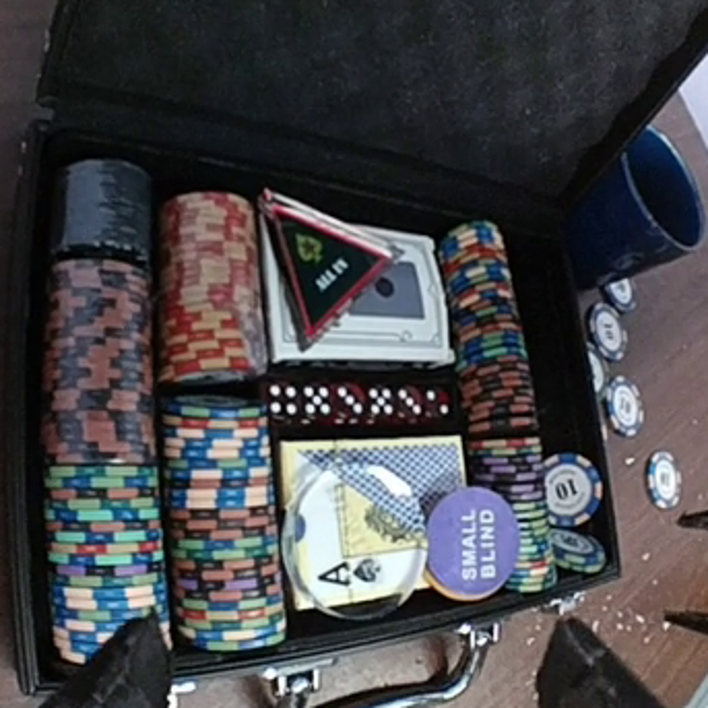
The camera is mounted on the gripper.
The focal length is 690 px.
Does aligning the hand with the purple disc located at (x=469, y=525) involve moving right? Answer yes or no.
Yes
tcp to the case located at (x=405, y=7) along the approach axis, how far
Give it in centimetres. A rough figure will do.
Around 23 cm
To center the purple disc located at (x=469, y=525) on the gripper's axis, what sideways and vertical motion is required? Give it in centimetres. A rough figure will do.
5 cm to the right / 12 cm down
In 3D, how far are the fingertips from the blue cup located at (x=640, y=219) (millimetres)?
Around 329 mm
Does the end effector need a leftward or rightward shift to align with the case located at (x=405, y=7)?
Right
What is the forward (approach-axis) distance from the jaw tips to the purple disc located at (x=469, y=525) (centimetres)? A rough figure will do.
Around 15 cm
